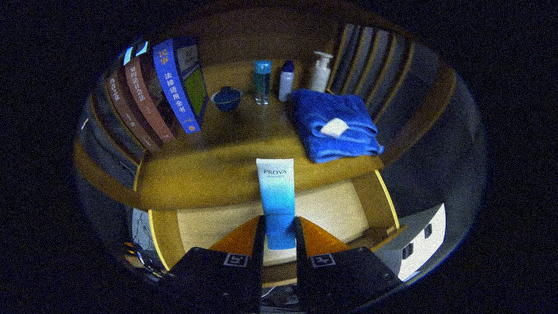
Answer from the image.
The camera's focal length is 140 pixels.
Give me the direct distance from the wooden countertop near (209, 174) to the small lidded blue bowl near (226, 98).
Roughly 19.4 centimetres.
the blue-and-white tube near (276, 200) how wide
Roughly 3.3 centimetres.
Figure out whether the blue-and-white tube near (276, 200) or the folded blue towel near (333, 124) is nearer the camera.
The blue-and-white tube.
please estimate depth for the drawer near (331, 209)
Roughly 32.4 centimetres.
